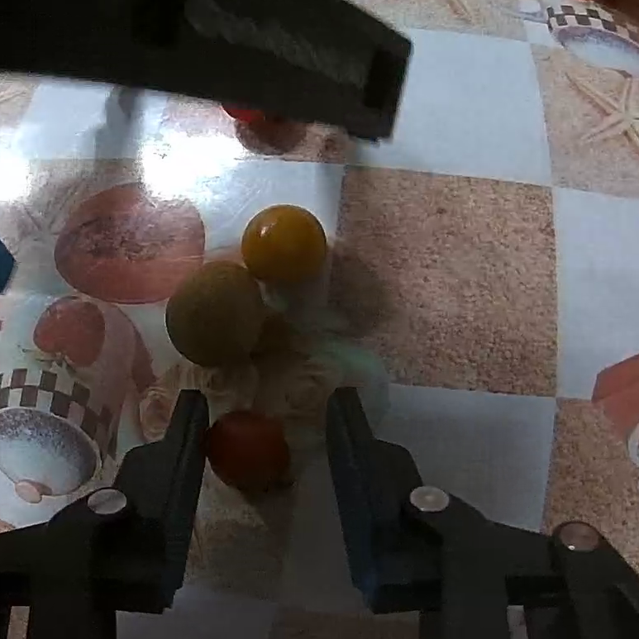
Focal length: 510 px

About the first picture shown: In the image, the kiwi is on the left.
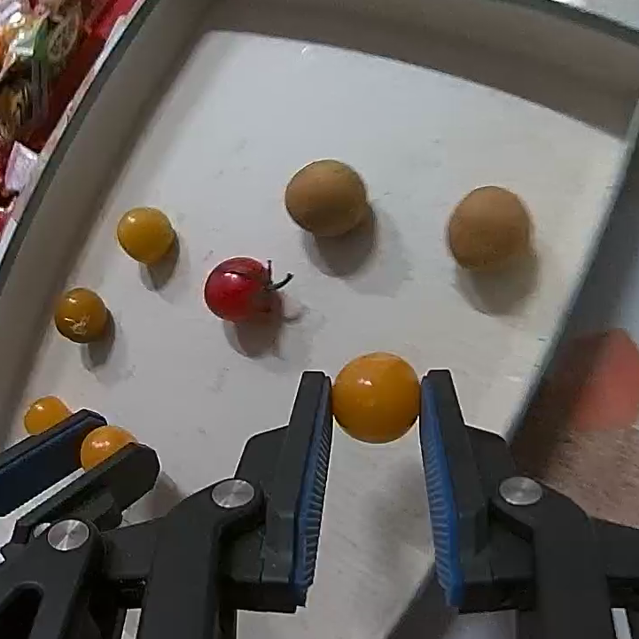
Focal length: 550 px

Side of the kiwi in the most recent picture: right.
